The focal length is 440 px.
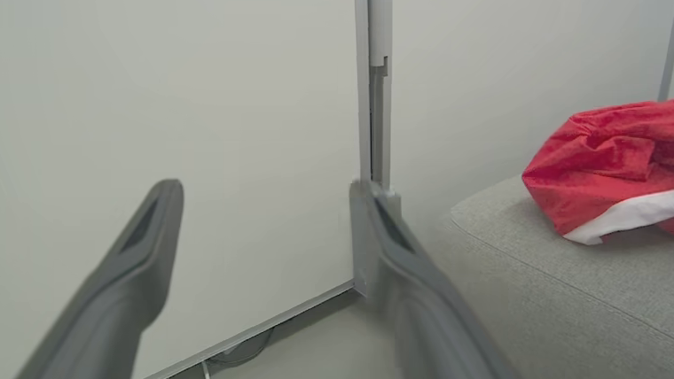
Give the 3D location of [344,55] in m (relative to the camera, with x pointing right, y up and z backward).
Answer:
(0.012, 0.221, -0.709)

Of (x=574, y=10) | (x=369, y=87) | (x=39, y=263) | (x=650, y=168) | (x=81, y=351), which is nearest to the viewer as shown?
(x=81, y=351)

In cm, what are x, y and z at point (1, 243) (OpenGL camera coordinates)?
(-41.5, -7.0, -49.0)

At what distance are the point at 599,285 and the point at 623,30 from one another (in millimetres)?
1052

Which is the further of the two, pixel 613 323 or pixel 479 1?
pixel 479 1

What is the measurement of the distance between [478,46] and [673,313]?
2.065 feet

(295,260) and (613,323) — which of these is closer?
(613,323)

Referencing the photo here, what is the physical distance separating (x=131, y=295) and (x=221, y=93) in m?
0.566

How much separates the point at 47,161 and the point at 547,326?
586mm

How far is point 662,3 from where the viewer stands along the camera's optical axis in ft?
4.195

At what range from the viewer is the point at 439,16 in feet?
2.636

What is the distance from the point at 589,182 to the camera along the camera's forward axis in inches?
18.71

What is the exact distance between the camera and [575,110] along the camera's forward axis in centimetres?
118.2

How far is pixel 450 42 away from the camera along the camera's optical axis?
2.761 feet

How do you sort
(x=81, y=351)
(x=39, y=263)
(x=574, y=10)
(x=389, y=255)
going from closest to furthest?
(x=81, y=351)
(x=389, y=255)
(x=39, y=263)
(x=574, y=10)

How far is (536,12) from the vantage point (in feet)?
3.160

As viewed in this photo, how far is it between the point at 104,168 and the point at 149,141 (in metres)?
0.069

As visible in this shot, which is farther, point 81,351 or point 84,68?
point 84,68

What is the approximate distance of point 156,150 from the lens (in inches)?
22.52

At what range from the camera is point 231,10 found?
0.573 metres

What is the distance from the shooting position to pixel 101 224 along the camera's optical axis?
55.8 cm

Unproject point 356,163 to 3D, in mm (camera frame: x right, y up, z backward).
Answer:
(35, 49, -803)

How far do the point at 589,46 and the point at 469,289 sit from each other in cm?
89.4
